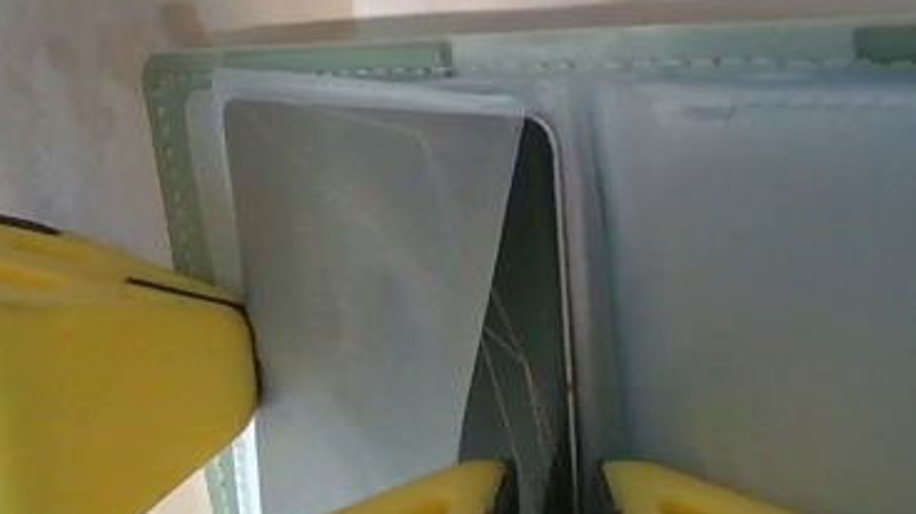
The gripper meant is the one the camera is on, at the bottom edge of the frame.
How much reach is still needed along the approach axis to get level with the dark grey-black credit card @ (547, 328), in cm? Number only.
1.1
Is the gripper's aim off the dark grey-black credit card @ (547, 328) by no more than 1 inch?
Yes
